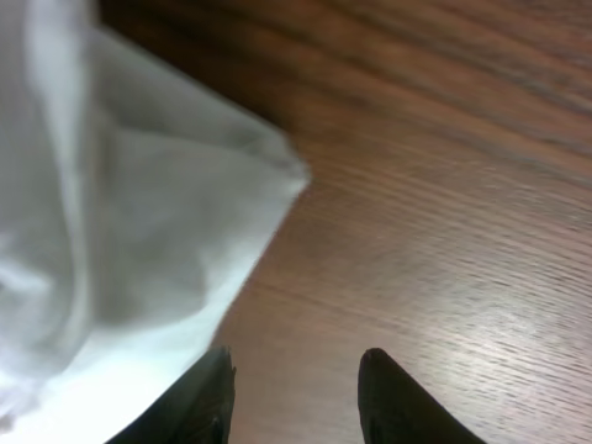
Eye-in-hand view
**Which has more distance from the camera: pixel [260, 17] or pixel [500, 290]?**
pixel [500, 290]

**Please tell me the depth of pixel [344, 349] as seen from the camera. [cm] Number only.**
15.3

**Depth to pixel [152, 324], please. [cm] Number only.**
14.0

